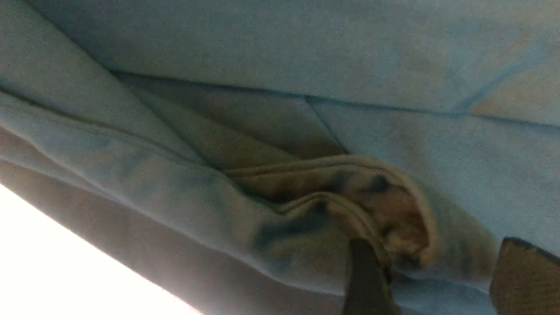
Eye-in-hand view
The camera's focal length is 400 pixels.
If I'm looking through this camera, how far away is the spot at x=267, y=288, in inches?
6.9in
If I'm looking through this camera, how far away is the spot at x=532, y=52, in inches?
6.6in
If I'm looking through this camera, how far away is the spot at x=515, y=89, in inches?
6.7in
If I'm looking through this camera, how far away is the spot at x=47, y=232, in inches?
7.4in
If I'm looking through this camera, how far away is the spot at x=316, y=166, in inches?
5.9in
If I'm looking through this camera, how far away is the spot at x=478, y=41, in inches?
6.7in
